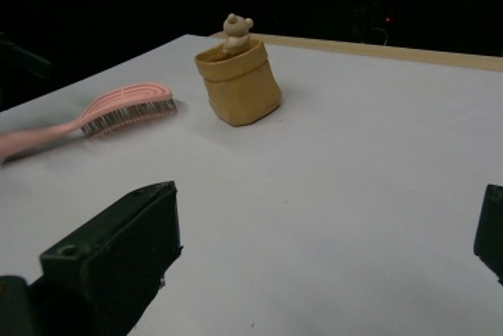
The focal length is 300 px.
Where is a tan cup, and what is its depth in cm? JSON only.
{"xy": [241, 86], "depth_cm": 31.9}
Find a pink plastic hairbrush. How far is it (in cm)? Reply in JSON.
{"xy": [140, 101], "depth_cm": 37.7}
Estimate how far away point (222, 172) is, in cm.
29.0
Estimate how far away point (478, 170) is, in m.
0.24
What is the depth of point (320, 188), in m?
0.25
